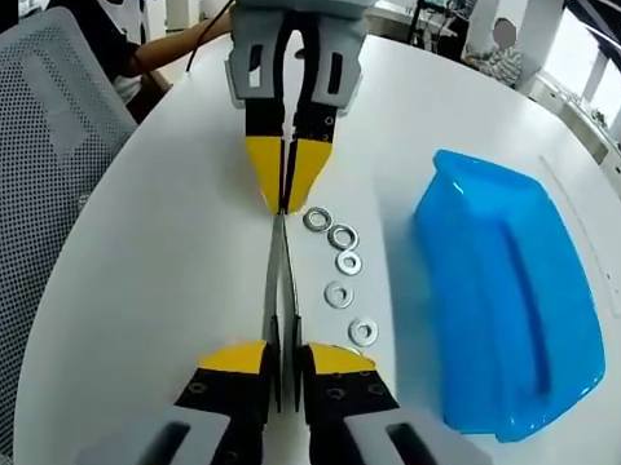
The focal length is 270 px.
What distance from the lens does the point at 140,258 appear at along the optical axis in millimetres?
137

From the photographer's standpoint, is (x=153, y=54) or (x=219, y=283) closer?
(x=219, y=283)

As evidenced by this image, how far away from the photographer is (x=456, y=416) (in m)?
0.101

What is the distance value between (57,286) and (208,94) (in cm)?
24.0

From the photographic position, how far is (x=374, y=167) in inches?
8.58

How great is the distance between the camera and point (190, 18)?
2679 mm

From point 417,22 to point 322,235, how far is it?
2.176 m

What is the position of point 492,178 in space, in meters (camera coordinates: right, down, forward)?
(0.137, -0.038, 0.169)

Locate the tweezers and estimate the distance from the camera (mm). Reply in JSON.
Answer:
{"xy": [277, 280], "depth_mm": 147}

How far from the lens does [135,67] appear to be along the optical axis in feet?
1.316

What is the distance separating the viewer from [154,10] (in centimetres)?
192.8

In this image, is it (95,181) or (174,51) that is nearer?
(95,181)

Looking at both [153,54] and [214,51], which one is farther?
[153,54]

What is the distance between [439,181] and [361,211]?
58mm

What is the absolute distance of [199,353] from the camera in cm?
11.6

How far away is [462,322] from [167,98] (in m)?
0.329

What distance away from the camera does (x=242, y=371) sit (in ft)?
0.264

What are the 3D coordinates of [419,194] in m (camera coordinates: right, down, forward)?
(0.089, -0.030, 0.208)
